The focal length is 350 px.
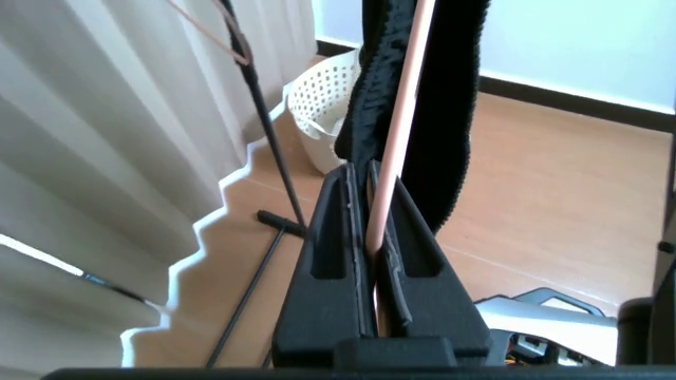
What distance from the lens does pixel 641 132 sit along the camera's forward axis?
4.580 feet

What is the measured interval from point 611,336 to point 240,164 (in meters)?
1.331

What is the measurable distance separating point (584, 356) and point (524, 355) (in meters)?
0.144

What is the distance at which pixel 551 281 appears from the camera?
3.746 feet

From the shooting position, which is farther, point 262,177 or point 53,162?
point 262,177

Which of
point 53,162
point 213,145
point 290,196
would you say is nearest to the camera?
point 53,162

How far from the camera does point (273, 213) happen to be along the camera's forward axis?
135.1 cm

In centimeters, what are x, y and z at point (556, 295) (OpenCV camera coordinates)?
(58.2, 27.1, 90.2)

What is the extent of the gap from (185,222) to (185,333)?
0.392 m

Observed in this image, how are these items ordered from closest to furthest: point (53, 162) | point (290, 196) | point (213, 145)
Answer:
point (53, 162) → point (290, 196) → point (213, 145)

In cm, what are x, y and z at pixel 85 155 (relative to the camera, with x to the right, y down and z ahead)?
(-61.2, -9.0, 84.1)

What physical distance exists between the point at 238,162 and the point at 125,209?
52.7cm

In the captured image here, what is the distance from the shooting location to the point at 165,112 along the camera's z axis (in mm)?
1036

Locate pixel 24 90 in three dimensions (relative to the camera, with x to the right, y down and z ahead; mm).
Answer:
(-616, -204, 681)

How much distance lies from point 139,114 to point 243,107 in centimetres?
47.6

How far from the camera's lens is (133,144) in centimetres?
97.6

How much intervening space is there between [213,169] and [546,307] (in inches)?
46.94

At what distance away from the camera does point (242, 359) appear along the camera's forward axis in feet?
3.603

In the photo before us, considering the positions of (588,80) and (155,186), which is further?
(588,80)

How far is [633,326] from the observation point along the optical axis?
0.374m

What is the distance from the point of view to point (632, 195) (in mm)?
1260

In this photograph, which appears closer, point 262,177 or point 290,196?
point 290,196

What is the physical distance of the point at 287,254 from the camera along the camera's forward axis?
1.271 meters
